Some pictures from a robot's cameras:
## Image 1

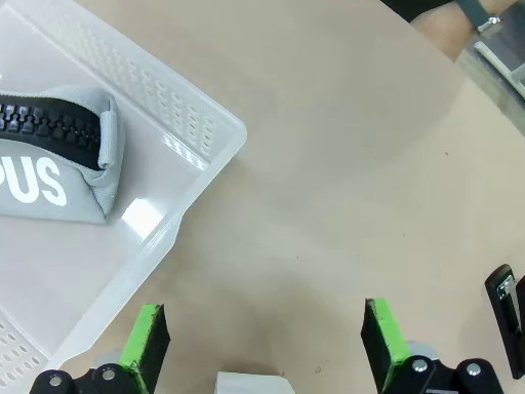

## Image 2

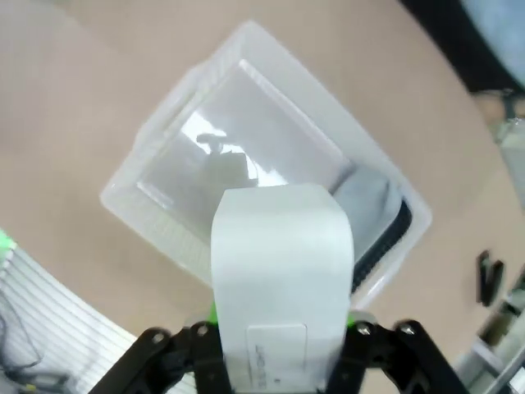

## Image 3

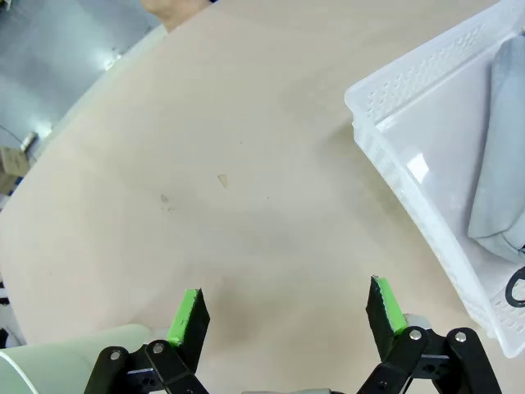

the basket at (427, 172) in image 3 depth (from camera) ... 23 cm
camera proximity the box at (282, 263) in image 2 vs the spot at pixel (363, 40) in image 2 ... the box at (282, 263) in image 2
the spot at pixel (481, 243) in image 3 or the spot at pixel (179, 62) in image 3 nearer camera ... the spot at pixel (481, 243) in image 3
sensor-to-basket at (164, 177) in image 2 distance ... 32 cm
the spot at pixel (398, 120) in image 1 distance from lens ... 30 cm
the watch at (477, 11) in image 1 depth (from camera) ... 36 cm
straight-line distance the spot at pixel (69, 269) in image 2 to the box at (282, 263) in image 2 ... 36 cm
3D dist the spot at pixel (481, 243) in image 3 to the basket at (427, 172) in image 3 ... 8 cm
